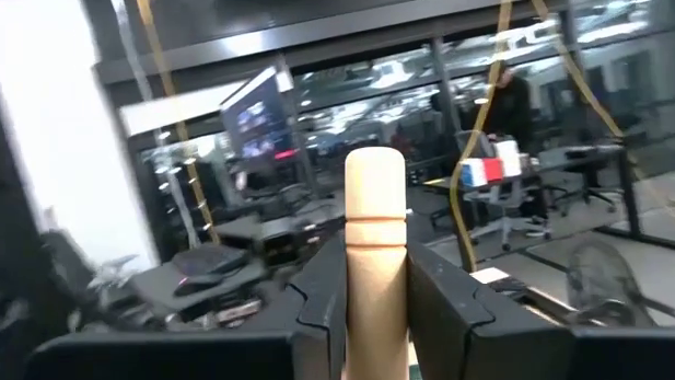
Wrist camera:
* **the point at (x=129, y=170) depth:** 292 centimetres
* **the point at (x=617, y=208) z-depth:** 310 centimetres
* **range to the point at (x=105, y=31):** 277 centimetres
